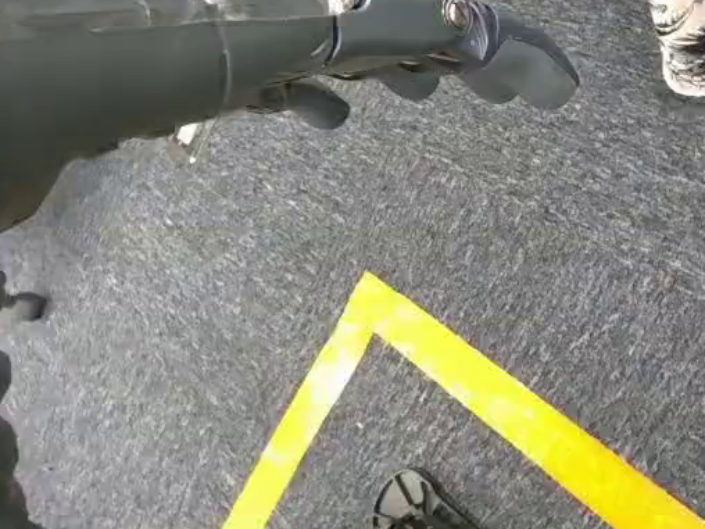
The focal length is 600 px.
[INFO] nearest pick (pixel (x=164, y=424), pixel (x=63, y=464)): pixel (x=164, y=424)
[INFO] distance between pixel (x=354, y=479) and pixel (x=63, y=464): 62.1 cm
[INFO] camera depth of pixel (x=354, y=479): 70.1 cm
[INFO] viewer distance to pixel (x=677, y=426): 49.3 cm
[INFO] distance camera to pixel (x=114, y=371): 101.8 cm
